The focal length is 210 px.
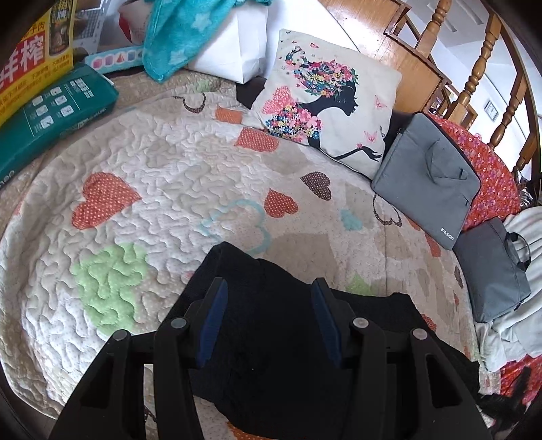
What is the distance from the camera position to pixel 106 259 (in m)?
0.16

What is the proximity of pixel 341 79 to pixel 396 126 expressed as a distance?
7.85 inches

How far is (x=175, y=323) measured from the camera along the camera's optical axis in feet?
0.23

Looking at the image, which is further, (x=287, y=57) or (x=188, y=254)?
(x=287, y=57)

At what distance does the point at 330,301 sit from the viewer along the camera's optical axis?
89 mm

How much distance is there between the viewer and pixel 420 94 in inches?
17.83

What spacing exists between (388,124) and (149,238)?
580mm

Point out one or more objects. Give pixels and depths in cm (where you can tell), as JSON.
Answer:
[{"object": "green package", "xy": [50, 111]}, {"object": "teal blanket", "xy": [180, 34]}, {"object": "black pants", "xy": [271, 342], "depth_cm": 14.8}, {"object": "quilted bedspread", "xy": [176, 162], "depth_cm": 28.5}, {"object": "printed pillow", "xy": [325, 98], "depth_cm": 39.8}, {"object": "wooden railing", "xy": [475, 74]}]

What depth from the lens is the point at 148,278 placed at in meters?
0.18

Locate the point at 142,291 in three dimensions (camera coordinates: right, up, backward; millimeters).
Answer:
(-123, -62, -166)

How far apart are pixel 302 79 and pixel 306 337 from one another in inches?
19.97

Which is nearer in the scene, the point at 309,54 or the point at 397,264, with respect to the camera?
the point at 397,264

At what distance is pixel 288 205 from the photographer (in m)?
0.34

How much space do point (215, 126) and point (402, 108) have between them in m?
0.61

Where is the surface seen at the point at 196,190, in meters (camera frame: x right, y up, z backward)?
(-0.103, 0.052, -0.277)

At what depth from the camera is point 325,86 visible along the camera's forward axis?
0.39 m

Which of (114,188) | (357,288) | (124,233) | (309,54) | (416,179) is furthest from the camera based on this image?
(416,179)

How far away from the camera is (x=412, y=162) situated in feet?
1.44
